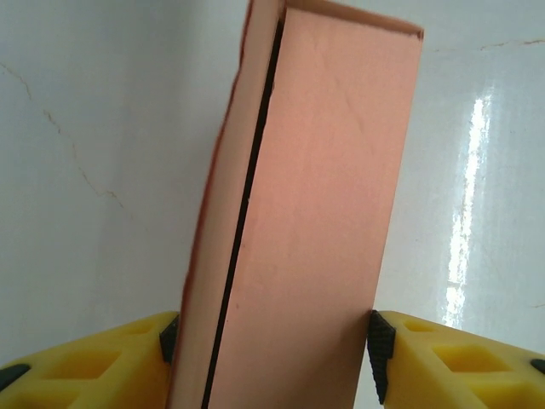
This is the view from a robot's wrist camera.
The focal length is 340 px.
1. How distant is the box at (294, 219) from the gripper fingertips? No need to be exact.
Approx. 3 centimetres
